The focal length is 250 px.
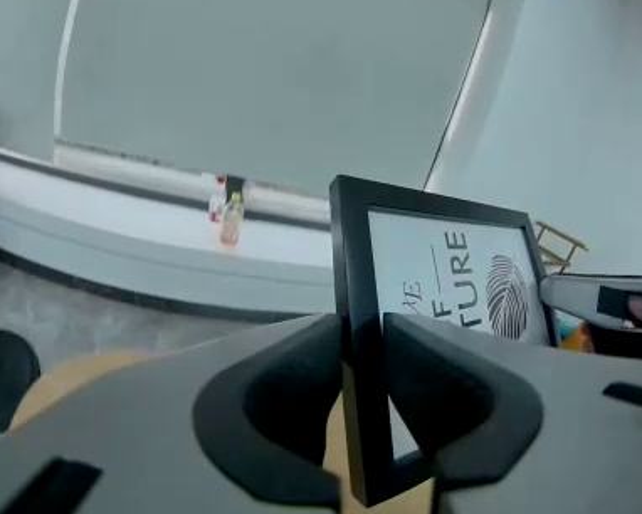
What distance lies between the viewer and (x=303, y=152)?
1.064 m

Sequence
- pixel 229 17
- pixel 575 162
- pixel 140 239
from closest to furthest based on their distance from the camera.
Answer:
pixel 229 17, pixel 140 239, pixel 575 162

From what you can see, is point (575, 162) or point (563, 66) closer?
point (563, 66)

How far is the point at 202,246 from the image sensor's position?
1035mm

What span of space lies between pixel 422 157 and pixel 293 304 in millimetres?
991

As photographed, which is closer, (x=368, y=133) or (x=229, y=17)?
(x=229, y=17)

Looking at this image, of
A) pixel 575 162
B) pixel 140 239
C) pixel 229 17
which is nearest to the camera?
pixel 229 17

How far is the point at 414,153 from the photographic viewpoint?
3.738 ft

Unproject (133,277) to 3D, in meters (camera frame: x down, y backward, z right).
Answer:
(0.127, -1.055, -0.829)

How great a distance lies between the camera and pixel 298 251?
47.35 inches

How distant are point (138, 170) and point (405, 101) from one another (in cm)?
134.7

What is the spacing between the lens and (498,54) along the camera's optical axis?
72.8 cm

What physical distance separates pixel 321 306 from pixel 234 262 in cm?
48.3

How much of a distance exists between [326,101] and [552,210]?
166.9 cm

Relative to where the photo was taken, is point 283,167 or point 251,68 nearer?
point 251,68

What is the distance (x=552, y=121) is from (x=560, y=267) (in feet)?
2.910

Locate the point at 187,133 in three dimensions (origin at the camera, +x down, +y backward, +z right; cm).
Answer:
(-48.5, -94.2, -58.0)

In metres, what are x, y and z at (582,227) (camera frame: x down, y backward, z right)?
(-0.092, -1.213, 1.779)

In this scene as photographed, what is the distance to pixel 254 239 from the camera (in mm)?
1182

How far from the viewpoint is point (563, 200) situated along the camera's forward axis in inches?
50.52

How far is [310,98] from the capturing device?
3.030 ft

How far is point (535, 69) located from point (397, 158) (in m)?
0.859

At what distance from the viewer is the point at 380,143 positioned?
1085 mm
